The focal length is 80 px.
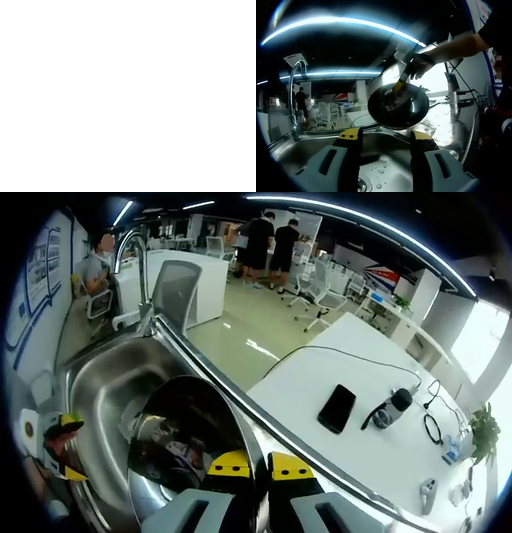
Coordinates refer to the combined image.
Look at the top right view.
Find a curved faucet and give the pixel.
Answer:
(290, 83)

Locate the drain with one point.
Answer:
[360, 185]

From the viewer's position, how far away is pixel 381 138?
0.316 metres

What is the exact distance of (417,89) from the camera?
0.994 feet

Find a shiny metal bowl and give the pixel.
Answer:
(399,107)

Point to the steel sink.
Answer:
[388, 164]
